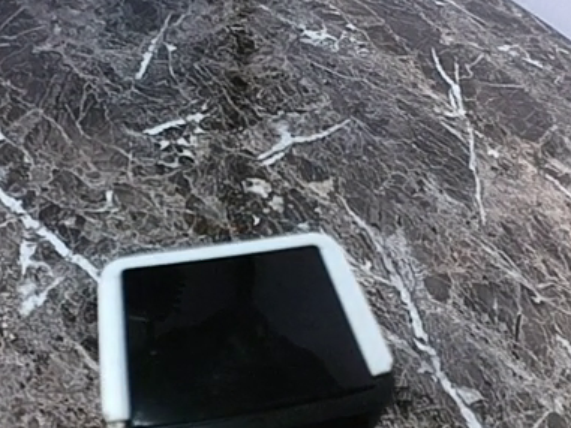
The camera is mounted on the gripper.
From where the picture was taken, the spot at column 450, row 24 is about 16.5 inches away.
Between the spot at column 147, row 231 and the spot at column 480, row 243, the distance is 7.2 inches.
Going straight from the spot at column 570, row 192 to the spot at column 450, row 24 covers 7.5 inches.
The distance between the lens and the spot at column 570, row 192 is 12.3 inches.
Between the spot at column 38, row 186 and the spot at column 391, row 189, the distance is 8.0 inches.
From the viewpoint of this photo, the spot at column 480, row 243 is 11.0 inches away.
